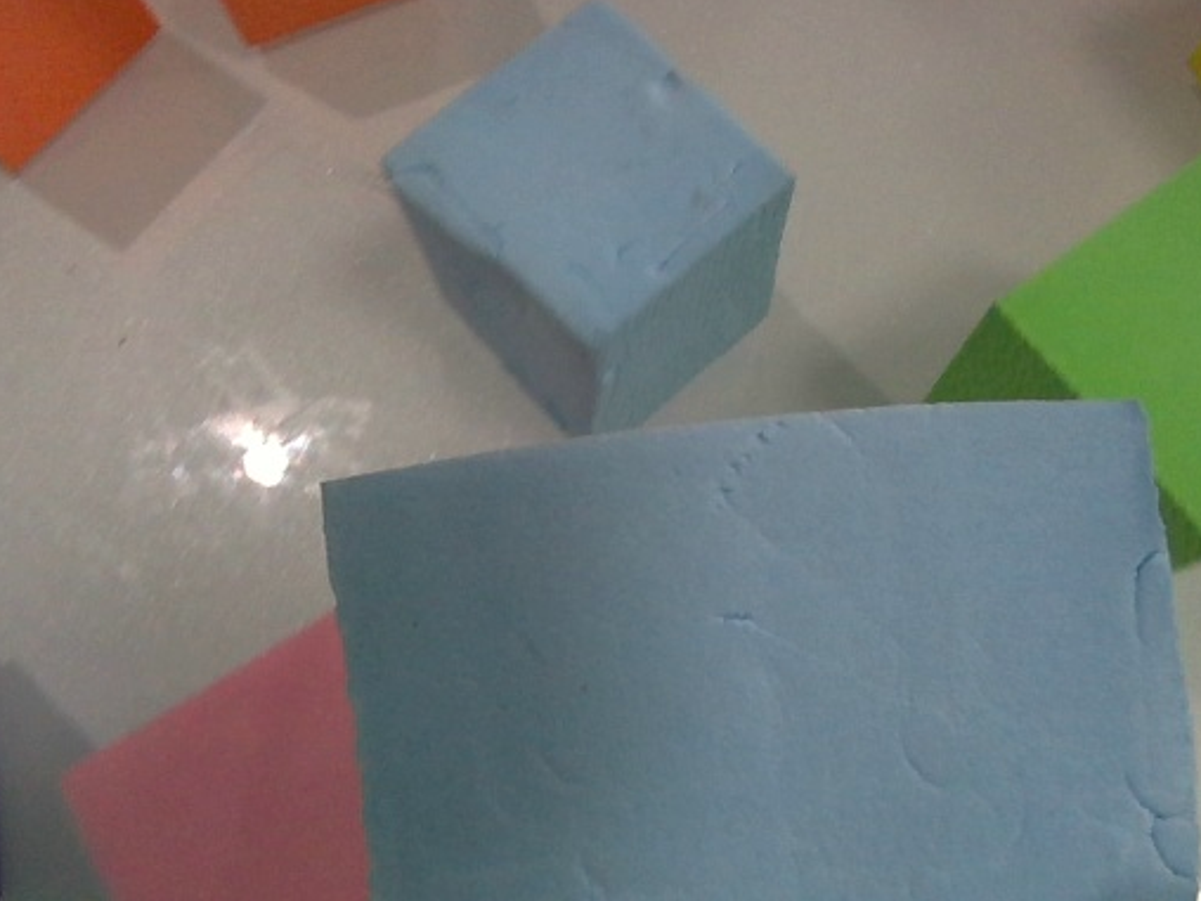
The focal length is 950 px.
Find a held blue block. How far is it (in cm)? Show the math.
Location: (774, 762)
Edges: (364, 792), (1190, 739)
Size in pixels = sqrt((1190 - 364)^2 + (792 - 739)^2) = 828 px
Real size ≈ 5.7 cm
Depth = focal length * real size / size in pixels = 950 * 5.7 / 828 = 6.5 cm
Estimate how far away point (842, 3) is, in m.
0.27
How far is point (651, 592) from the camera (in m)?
0.06
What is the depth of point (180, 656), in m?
0.23
